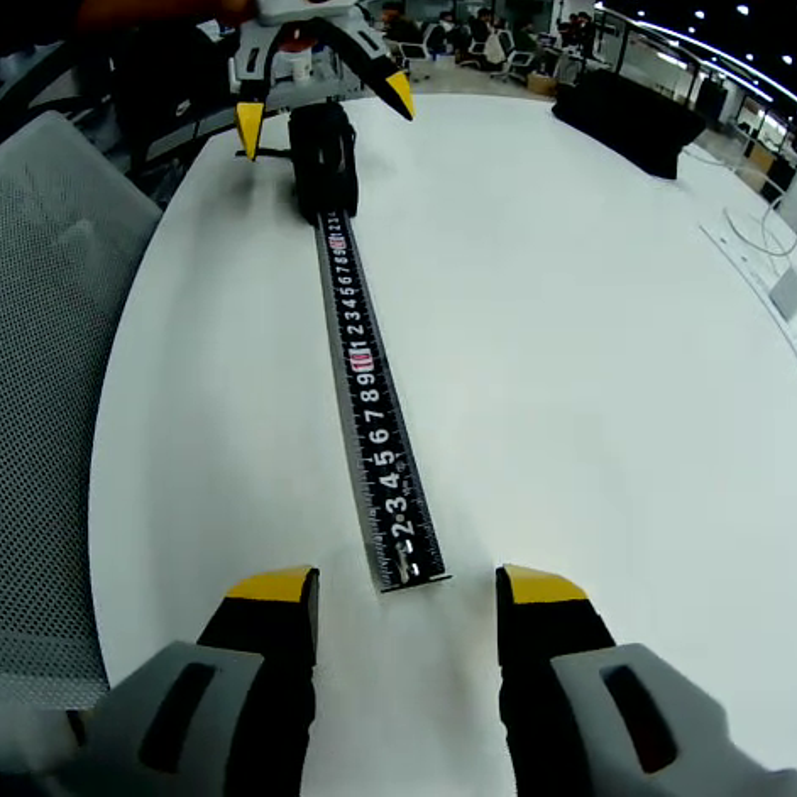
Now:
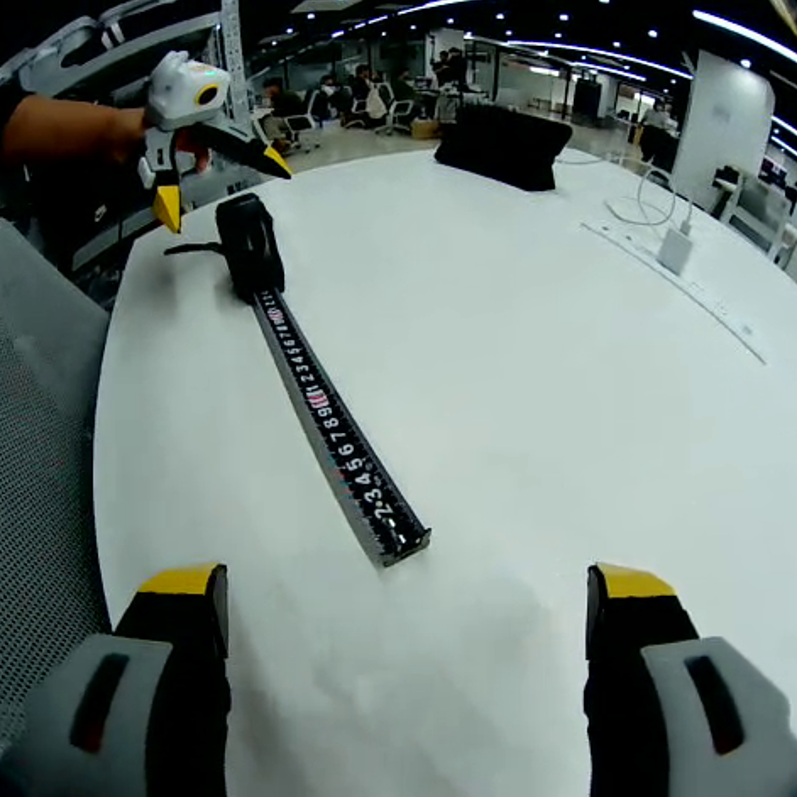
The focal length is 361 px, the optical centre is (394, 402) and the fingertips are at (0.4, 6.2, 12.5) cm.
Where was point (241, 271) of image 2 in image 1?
[308, 185]
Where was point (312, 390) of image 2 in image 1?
[357, 346]
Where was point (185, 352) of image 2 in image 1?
[230, 265]
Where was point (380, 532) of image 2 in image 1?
[390, 556]
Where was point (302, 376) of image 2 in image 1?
[349, 326]
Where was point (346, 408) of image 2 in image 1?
[391, 381]
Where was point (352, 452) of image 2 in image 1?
[386, 441]
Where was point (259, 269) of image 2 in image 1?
[329, 186]
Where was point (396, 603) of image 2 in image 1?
[390, 631]
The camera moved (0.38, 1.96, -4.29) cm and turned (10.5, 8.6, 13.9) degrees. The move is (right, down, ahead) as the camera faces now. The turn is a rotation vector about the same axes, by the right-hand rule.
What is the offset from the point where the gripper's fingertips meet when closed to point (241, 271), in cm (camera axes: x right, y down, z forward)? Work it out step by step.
Match in image 1: (308, 185)
Lens distortion: large, but it mostly cancels out here
Without the rotation = (308, 185) rotated by (-10.5, -8.6, -13.9) degrees = (217, 289)
Parallax in x = 217 - 241 = -24 px
Pixels from centre = 217 - 394 = -177 px
Depth = (focal length * move right - pixels from centre * move ahead) / parallax = (361 * 0.38 - (-177) * (-4.29)) / (-24) = (137.18 - 759.33) / (-24) = -622.15 / (-24) = 25.9 cm
Right of the camera: about -12.4 cm
Down from the camera: about -10.6 cm
From the fingertips = (right, down, depth) - fingertips = (-12.4, -10.6, 25.9) - (0.4, 6.2, 12.5) = (-12.8, -16.8, 13.4) cm
Between the fingers? no
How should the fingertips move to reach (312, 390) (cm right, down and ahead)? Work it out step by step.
Match in image 1: (357, 346)
Lens distortion: small
Without the rotation = (357, 346) rotated by (-10.5, -8.6, -13.9) degrees = (297, 429)
Parallax in y = 429 - 390 = 39 px
Pixels from centre = 429 - 402 = 27 px
Depth = (focal length * move down - pixels from centre * move ahead) / parallax = (361 * 1.96 - 27 * (-4.29)) / 39 = (707.56 - (-115.83)) / 39 = 823.39 / 39 = 21.1 cm
Right of the camera = (x - centre x) * depth / focal length = (312 - 394) * 21.1 / 361 = -4.8 cm
Down from the camera = (y - centre y) * depth / focal length = (390 - 402) * 21.1 / 361 = -0.7 cm
From the fingertips = (right, down, depth) - fingertips = (-4.8, -0.7, 21.1) - (0.4, 6.2, 12.5) = (-5.2, -6.9, 8.6) cm
Between the fingers? no
